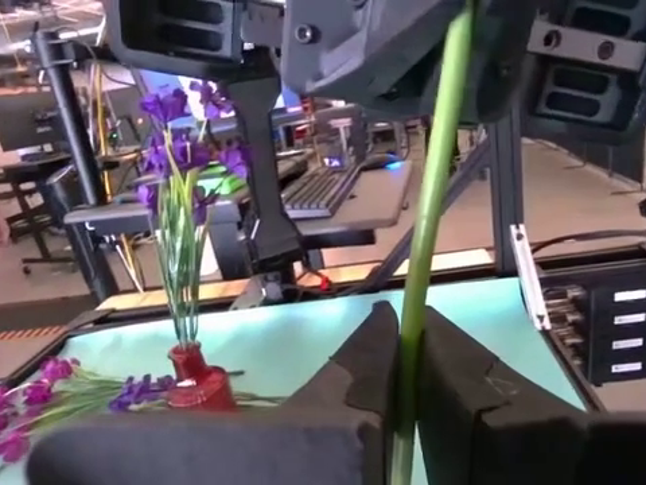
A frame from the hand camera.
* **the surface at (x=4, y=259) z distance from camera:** 464.5 centimeters
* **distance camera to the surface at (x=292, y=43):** 11.8 centimeters
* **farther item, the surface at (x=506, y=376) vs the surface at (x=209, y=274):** the surface at (x=209, y=274)
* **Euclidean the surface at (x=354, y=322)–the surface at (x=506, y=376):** 54.2 centimeters
